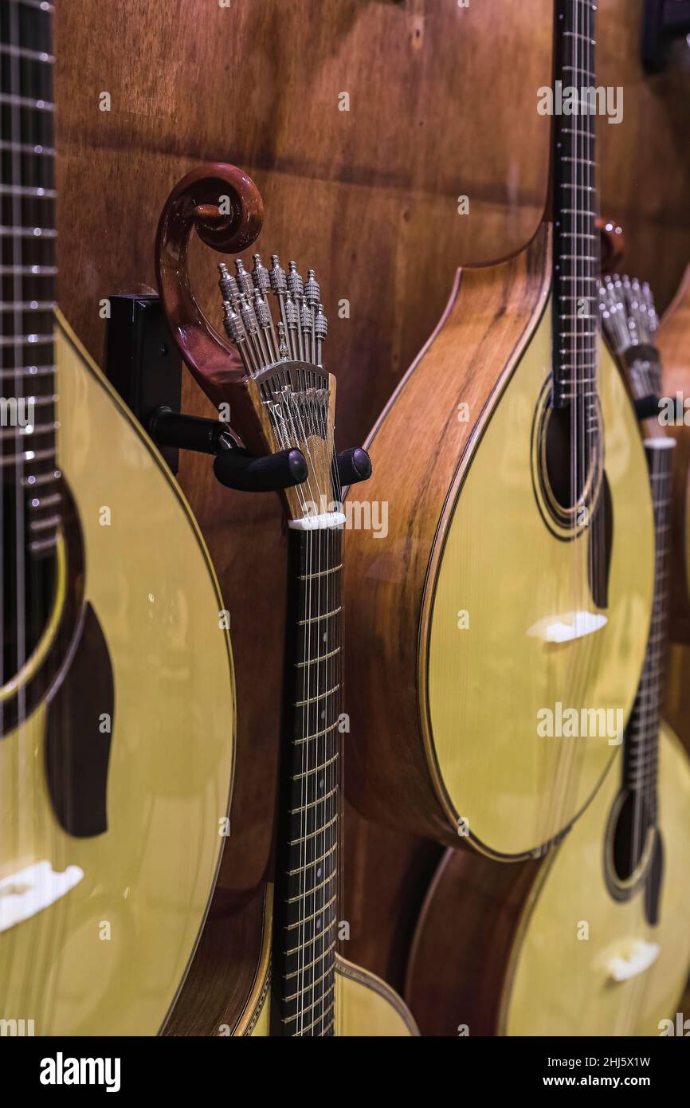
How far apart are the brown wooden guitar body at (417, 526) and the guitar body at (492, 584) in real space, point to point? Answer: 0.078 meters
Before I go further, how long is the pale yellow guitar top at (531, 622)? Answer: 0.379 meters
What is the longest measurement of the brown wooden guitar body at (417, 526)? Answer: 0.402 meters
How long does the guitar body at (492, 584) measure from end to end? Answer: 0.418 meters
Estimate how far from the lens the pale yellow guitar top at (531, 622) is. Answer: 1.139 meters
